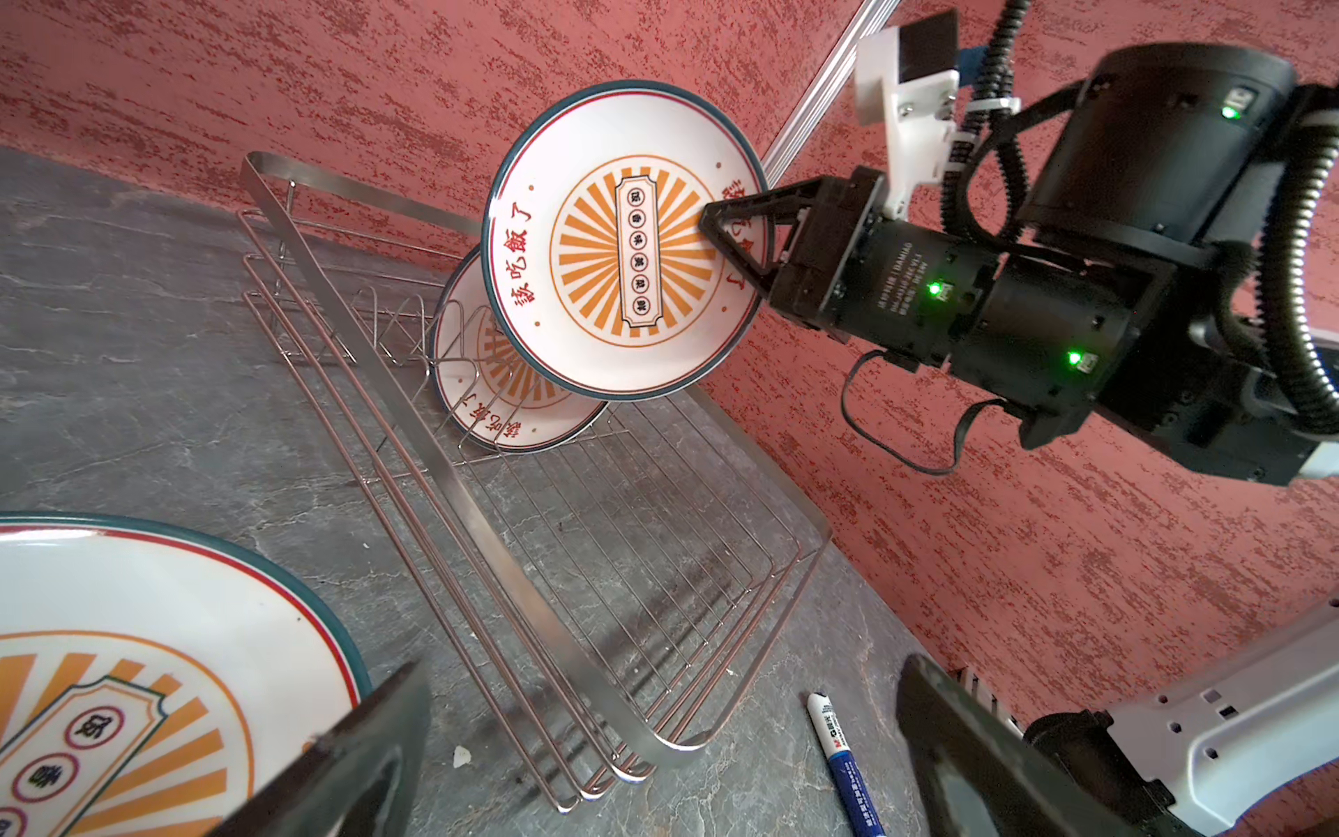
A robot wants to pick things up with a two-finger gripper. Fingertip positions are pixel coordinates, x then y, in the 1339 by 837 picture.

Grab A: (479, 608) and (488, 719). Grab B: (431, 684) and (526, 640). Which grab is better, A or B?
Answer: B

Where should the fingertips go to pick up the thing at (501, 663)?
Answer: [[425, 628], [484, 598]]

